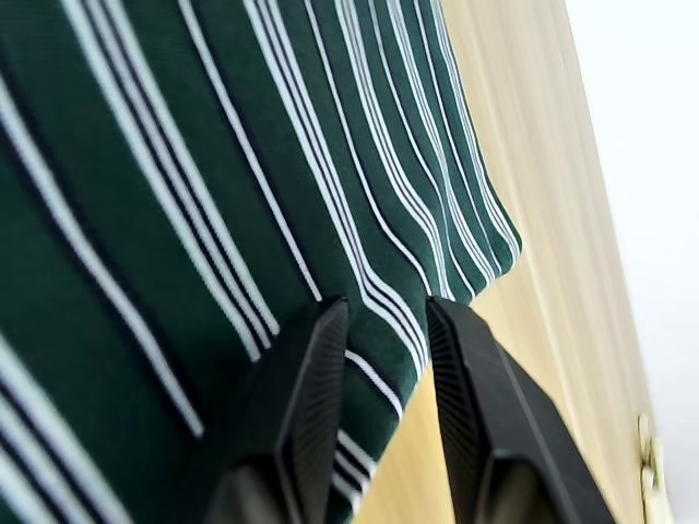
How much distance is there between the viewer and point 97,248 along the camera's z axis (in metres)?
0.070

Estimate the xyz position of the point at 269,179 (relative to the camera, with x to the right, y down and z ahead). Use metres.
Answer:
(-0.023, -0.029, 0.093)

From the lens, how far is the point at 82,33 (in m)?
0.069

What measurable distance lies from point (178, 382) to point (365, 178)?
9.0 centimetres

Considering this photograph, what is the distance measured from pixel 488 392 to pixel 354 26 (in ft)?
0.455

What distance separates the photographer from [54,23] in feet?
0.214

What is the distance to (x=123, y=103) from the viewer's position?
7.4 centimetres

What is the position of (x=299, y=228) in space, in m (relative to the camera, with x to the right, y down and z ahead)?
(-0.016, -0.016, 0.099)

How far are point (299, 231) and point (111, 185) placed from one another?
0.046m

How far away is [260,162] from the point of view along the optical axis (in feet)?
0.301

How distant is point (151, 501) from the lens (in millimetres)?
71

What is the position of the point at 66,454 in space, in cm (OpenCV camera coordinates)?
(-5.5, 3.4, 6.3)

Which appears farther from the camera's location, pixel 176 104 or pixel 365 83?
pixel 365 83

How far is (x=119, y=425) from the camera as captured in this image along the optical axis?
0.229 ft

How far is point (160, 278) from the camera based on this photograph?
0.076m

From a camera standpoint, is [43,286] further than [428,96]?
No

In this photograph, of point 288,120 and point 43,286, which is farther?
point 288,120

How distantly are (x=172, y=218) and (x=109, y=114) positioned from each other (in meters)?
0.025

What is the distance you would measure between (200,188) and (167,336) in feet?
0.120

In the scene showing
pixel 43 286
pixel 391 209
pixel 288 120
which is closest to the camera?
pixel 43 286

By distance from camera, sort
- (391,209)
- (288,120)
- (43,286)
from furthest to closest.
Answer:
(391,209)
(288,120)
(43,286)

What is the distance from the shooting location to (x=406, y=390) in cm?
11.5

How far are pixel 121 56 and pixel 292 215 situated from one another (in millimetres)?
52
